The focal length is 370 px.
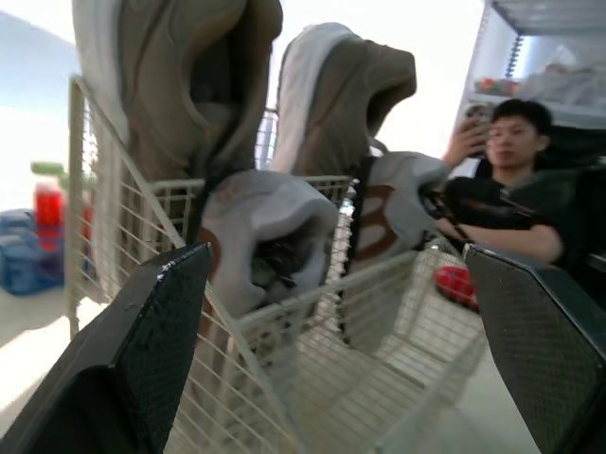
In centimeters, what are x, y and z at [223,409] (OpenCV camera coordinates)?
(-4.0, 9.1, 18.3)

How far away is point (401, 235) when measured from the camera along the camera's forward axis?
271mm

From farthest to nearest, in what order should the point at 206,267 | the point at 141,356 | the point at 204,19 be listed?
the point at 204,19 → the point at 206,267 → the point at 141,356

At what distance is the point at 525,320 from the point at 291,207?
109 millimetres

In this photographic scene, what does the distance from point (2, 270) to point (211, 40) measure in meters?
0.365

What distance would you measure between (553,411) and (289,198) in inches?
4.93

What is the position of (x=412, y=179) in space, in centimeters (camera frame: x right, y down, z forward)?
(7.9, -3.4, 27.3)

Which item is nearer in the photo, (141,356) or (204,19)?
(141,356)

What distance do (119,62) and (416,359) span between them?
1.196 feet

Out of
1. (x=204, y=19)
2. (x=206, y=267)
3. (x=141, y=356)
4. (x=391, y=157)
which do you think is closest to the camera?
(x=141, y=356)

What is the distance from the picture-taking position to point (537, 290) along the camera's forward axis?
7.1 cm

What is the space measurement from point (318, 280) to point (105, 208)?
0.128 metres

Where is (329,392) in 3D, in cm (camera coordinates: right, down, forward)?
(2.2, 14.9, 33.2)

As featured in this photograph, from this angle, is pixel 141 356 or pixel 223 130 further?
pixel 223 130

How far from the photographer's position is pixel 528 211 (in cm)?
24.8

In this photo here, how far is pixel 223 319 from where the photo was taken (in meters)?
0.156

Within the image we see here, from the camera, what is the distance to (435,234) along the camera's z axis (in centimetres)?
27.2

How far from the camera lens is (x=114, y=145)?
19.5 centimetres

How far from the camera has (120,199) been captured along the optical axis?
20.1 cm

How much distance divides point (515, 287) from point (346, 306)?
8.36 inches

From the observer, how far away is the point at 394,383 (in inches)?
13.98

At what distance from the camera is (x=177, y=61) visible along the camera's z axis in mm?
168
